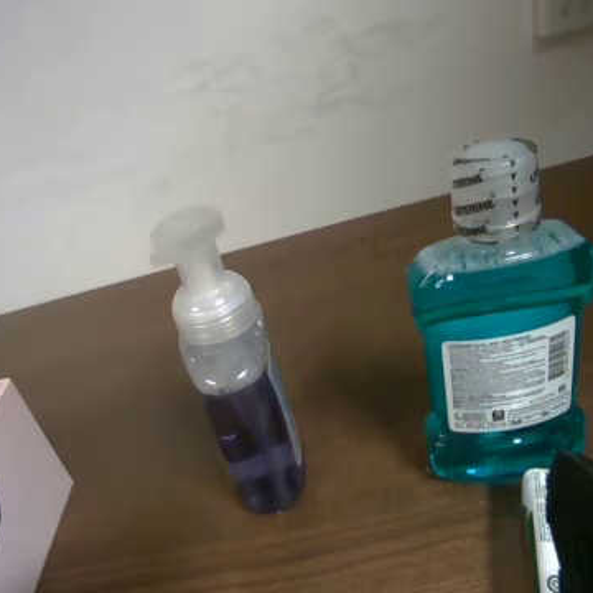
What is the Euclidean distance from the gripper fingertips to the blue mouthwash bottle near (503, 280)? The fingertips are 6.4 inches from the blue mouthwash bottle near (503, 280).
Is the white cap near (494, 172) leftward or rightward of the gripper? That's right.
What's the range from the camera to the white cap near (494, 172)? 7.7 inches.
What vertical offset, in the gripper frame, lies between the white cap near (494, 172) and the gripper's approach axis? Approximately 1.2 inches up.
